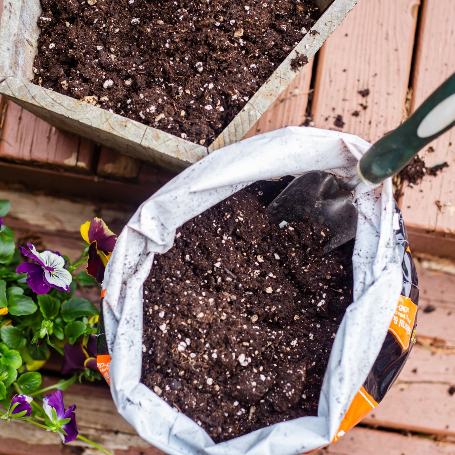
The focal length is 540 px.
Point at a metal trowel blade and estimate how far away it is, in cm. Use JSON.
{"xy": [317, 206], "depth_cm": 55.1}
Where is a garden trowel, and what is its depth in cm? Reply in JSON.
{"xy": [397, 142], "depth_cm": 39.6}
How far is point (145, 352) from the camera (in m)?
0.507
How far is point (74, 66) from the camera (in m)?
0.546
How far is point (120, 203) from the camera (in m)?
0.706
